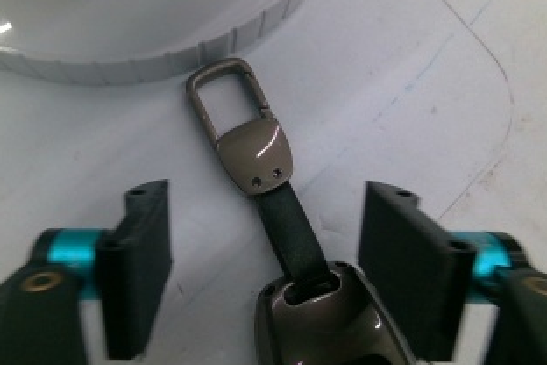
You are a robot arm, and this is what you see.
Can you estimate how wide the grey metal clasp seen at (253,151) actually is?
about 0.02 m

Figure out the length of the grey metal clasp seen at (253,151).
about 0.04 m

How far is the fob seen at (333,353) from me, looking through this camera?
about 0.10 m

Say the depth of the grey metal clasp seen at (253,151).
about 0.11 m

Could you tell me how far apart the fob seen at (333,353) and the grey metal clasp seen at (253,151) really are?
about 0.06 m

